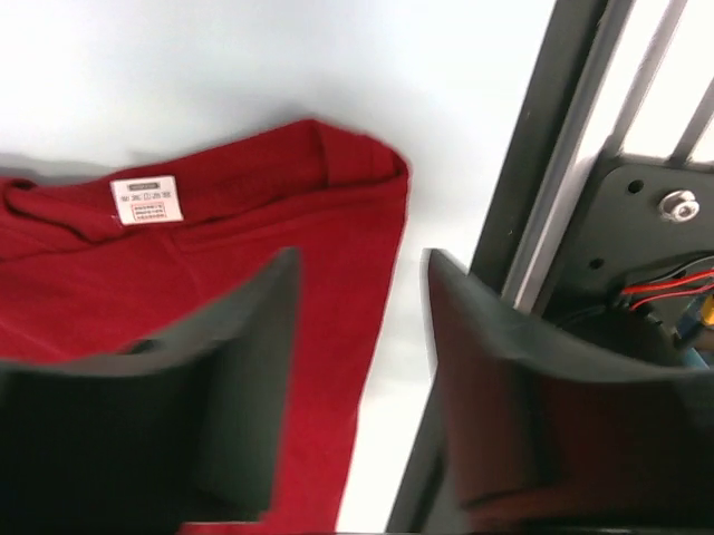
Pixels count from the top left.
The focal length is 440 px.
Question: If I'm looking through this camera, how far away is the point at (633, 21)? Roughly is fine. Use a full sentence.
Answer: Measured from the camera, the point at (633, 21) is 18 cm away.

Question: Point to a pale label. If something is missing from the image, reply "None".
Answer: (145, 201)

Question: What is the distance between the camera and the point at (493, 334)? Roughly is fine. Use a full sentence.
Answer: Looking through the camera, the point at (493, 334) is about 8 cm away.

